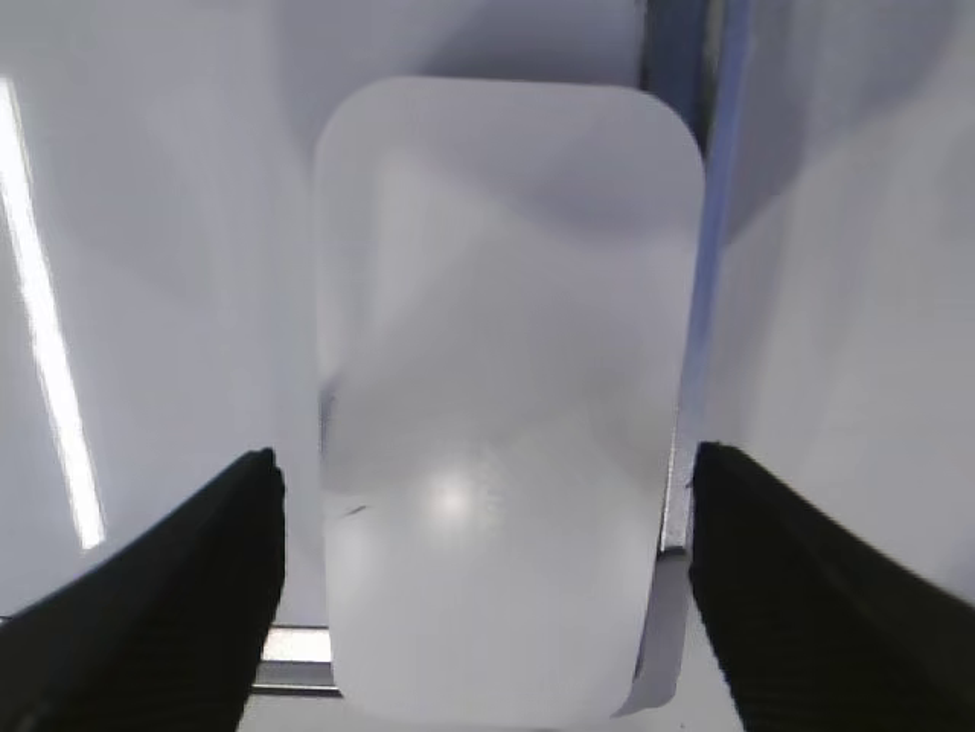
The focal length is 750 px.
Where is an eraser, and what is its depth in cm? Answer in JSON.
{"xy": [501, 397], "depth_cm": 12.8}
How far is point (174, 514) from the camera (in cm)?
9.6
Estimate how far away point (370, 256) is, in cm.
12.3
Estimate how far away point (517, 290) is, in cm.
12.2
